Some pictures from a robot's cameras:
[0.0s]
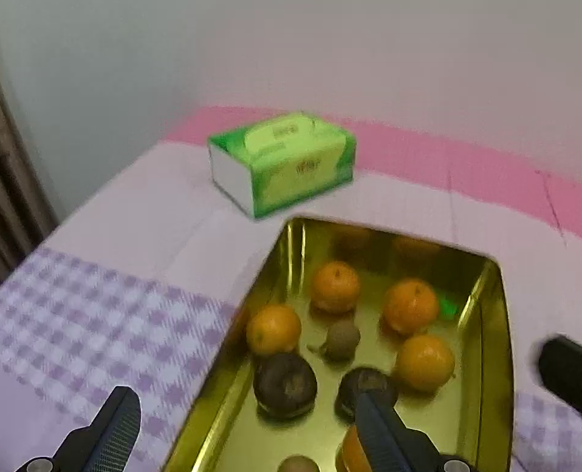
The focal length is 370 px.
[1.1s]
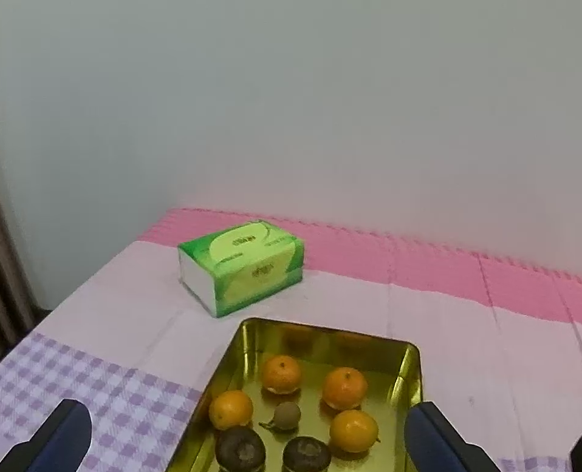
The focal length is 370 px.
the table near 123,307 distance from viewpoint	43.2 cm
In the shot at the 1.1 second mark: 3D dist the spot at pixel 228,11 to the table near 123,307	48.3 cm
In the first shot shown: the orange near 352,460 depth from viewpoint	17.4 cm
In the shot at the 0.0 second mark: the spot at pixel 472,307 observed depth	28.3 cm
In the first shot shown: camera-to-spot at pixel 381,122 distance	55.2 cm
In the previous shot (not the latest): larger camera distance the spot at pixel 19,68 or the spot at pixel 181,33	the spot at pixel 19,68
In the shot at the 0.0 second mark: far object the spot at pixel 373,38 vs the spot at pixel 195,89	the spot at pixel 195,89
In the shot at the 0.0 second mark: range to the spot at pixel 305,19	48.6 cm
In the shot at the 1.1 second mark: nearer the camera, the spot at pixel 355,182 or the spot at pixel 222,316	the spot at pixel 222,316
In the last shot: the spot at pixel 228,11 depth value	52.4 cm
